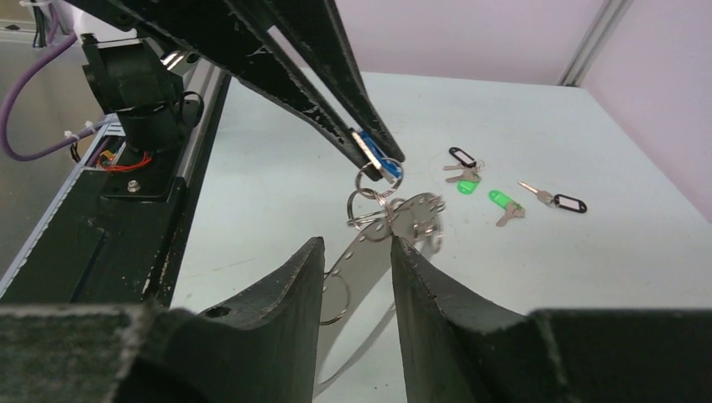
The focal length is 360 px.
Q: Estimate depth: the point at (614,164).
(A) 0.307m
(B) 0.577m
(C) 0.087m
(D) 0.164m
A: (B) 0.577m
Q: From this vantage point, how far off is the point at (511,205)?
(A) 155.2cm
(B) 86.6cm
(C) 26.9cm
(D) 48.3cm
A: (D) 48.3cm
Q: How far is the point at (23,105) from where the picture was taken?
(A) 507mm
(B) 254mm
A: (A) 507mm
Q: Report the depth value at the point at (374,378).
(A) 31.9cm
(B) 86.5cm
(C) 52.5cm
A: (A) 31.9cm
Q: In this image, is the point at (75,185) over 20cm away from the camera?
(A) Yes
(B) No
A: (A) Yes
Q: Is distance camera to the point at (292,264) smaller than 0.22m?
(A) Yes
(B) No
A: (A) Yes
